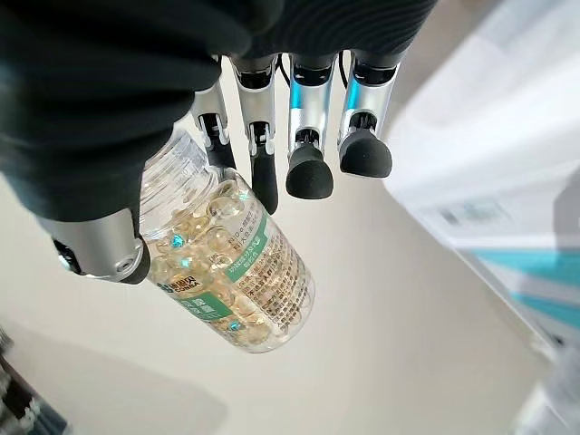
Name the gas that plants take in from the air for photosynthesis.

Carbon dioxide

Find the depth of the spot at pixel (235, 320). I need it in centimetres. Tell me briefly.

Looks like 9.2cm.

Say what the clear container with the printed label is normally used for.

Storing small items

Where along the depth axis is the bottle at (226, 273), counting from the camera? I need it in centimetres. Tell me briefly.

The depth is 8.4cm.

When you look at this picture and think about how far things are from the camera, which would you say is nearer, the spot at pixel (240, 135) or the spot at pixel (202, 200)? Tell me briefly.

It looks like the spot at pixel (202, 200) is nearer.

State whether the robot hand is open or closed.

Partly open, around a bottle

Is it more than 4.1cm from the camera to the spot at pixel (215, 293)?

yes

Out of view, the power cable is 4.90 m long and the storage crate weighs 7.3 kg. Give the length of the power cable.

4.90 m

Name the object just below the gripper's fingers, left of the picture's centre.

It is a clear plastic bottle filled with small, round, amber-coloured pieces.

